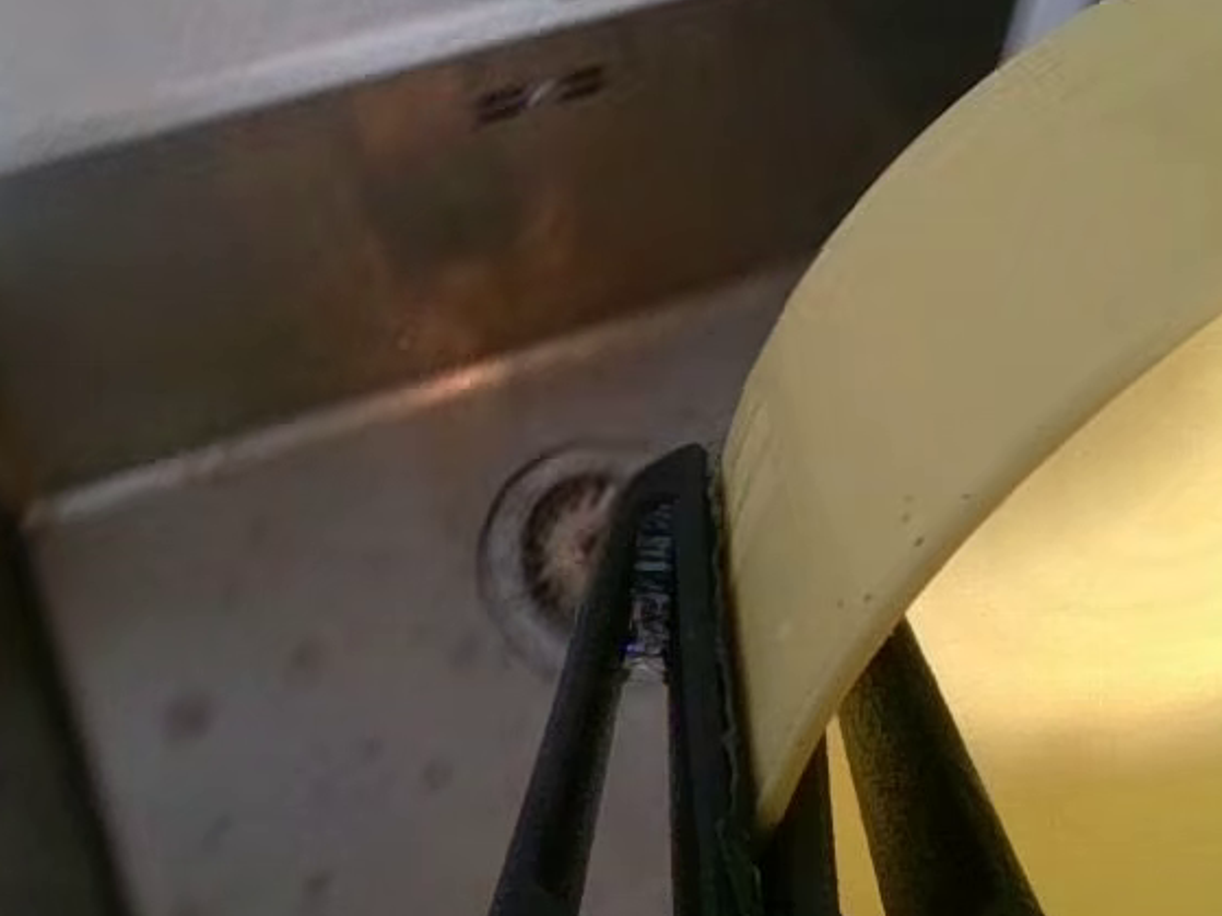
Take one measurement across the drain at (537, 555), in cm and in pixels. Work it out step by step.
Real span: about 9.4 cm
Endpoints: (505, 637), (582, 446)
Span in the image = sqrt((582 - 505)^2 + (637 - 446)^2) = 206 px
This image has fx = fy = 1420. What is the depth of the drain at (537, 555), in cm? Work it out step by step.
Depth = focal length * real span / span in the image = 1420 * 9.4 / 206 = 64.8 cm
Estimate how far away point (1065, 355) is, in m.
0.088
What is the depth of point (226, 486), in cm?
63.2
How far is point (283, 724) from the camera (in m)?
0.603
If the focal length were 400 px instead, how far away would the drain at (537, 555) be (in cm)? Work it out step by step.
Depth = focal length * real span / span in the image = 400 * 9.4 / 206 = 18.3 cm
